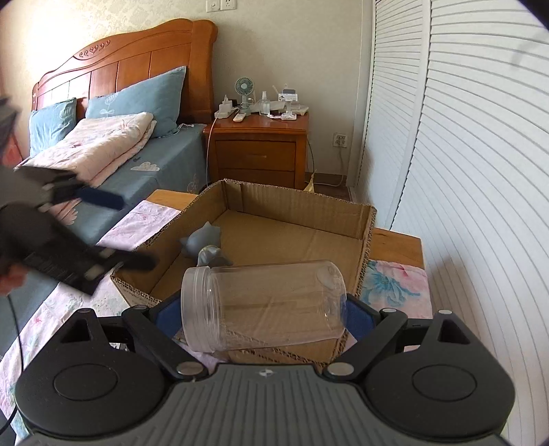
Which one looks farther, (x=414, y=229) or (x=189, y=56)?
(x=189, y=56)

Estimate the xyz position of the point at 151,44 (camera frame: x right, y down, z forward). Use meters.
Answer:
(-0.642, -1.065, 1.026)

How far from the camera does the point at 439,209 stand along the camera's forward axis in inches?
18.08

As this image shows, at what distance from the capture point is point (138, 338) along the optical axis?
6.7 cm

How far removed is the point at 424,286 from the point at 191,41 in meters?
1.426

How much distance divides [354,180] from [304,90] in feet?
2.085

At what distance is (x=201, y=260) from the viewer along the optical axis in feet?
0.962

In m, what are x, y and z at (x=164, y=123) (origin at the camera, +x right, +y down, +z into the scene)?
(-0.483, -0.528, 1.065)

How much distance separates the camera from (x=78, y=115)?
49.98 inches

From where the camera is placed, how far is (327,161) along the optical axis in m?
1.507

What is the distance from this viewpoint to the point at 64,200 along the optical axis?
0.181 meters

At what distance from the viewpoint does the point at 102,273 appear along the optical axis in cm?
13.8

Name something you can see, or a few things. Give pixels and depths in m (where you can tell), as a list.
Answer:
- clear plastic jar [264,304]
- box [302,209]: 0.388 m
- pink floral cloth [395,285]: 0.316 m
- wooden nightstand [257,151]: 1.122 m

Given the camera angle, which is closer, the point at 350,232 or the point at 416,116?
the point at 350,232

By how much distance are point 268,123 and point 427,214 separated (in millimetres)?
823

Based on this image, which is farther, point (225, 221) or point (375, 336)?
point (225, 221)

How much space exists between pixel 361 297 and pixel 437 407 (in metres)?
0.290

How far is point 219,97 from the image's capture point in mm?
1297
